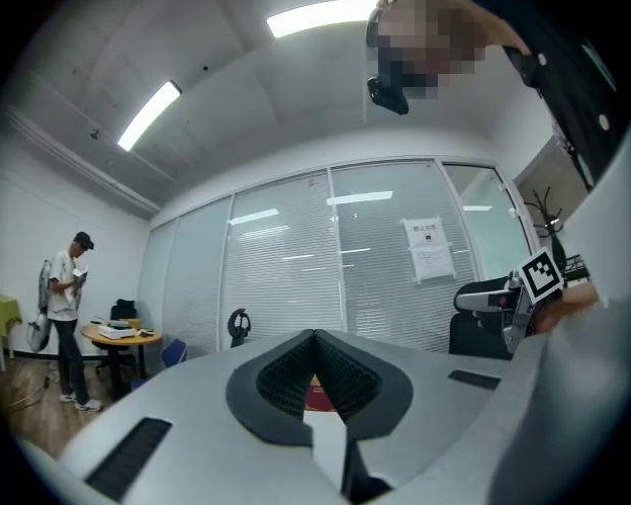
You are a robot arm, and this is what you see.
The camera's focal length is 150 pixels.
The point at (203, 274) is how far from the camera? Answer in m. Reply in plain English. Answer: Maybe 1.35 metres.
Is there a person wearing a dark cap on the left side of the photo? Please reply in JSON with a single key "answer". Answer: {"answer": "yes"}
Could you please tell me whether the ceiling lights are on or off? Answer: Switched on
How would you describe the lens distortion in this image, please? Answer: Strong fisheye distortion with dark corners
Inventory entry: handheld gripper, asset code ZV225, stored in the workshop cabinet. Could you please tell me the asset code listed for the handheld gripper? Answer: The asset code listed for the handheld gripper is ZV225.
